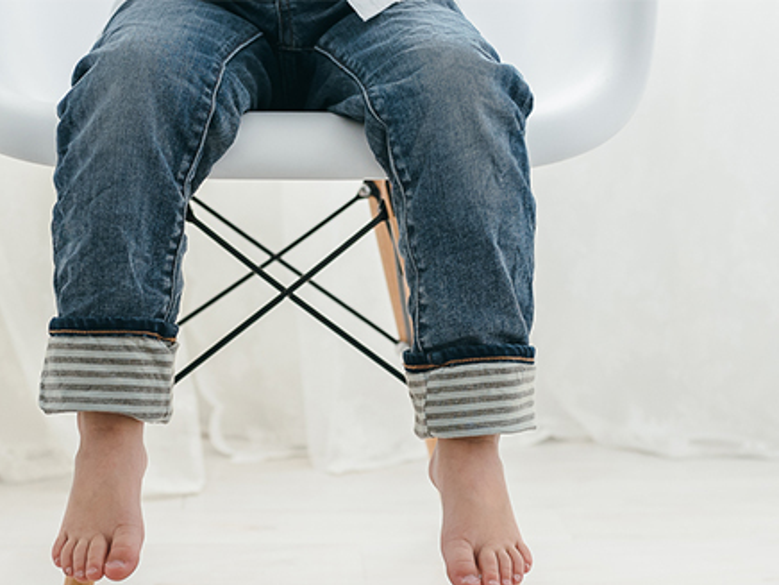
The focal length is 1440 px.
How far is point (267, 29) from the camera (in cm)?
128.3
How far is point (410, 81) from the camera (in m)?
1.154
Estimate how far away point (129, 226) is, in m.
1.090
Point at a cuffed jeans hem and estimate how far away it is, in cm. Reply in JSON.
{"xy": [109, 374], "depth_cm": 107.9}
